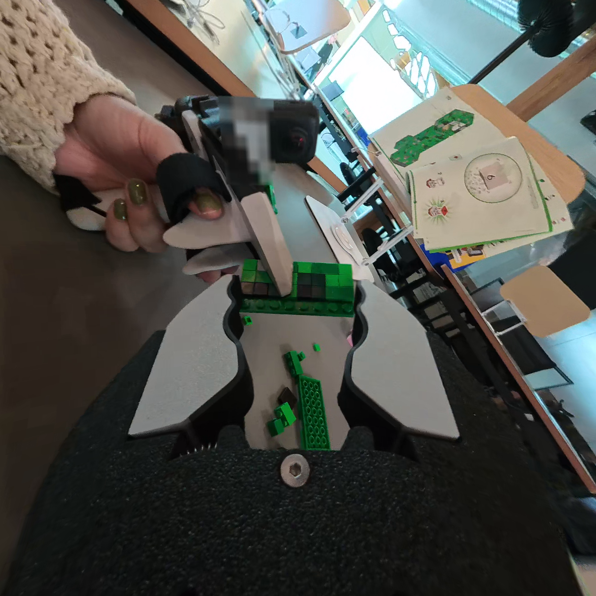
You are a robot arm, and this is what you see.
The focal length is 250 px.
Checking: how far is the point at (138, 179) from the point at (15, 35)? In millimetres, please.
82 millimetres.
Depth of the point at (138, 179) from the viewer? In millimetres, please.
145 millimetres.
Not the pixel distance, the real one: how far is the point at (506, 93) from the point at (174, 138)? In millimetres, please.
4896 millimetres.
